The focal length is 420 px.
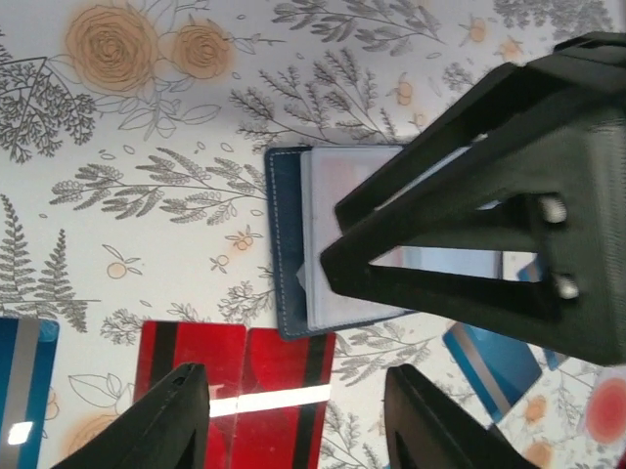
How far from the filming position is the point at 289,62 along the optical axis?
0.225m

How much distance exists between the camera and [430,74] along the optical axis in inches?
10.26

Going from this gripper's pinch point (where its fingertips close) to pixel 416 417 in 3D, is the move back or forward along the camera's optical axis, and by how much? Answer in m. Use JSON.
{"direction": "back", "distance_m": 0.022}

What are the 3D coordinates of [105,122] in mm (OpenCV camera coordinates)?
(-98, -52, 192)

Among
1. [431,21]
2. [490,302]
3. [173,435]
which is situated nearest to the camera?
[173,435]

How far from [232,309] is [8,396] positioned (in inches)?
4.31

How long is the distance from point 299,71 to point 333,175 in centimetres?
6.0

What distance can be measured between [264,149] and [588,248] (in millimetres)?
161

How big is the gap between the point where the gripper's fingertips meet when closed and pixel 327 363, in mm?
158

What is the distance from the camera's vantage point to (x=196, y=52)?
0.206 meters

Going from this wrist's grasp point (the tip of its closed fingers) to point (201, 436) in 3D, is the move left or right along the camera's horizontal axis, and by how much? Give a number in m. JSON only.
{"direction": "left", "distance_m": 0.021}

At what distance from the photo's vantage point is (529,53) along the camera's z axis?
290 millimetres

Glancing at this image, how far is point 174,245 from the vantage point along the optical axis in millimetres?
209

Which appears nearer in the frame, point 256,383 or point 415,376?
point 415,376

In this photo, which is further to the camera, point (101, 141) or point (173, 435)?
point (101, 141)

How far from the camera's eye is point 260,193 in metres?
0.225

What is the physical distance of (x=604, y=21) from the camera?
1.034 feet

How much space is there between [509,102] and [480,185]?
54mm

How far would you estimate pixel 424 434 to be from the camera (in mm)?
70

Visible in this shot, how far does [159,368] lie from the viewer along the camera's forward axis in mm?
210

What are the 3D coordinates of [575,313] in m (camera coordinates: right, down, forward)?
(0.064, 0.019, 0.106)

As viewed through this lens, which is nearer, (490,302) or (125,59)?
(490,302)

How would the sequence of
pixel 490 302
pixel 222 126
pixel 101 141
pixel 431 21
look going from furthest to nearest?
pixel 431 21
pixel 222 126
pixel 101 141
pixel 490 302

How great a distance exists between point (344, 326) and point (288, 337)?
0.115ft

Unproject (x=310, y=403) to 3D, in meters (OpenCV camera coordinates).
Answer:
(-0.002, 0.098, 0.245)

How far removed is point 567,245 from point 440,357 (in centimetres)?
19.7

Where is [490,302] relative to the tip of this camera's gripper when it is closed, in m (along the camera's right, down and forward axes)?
(0.052, -0.015, 0.024)
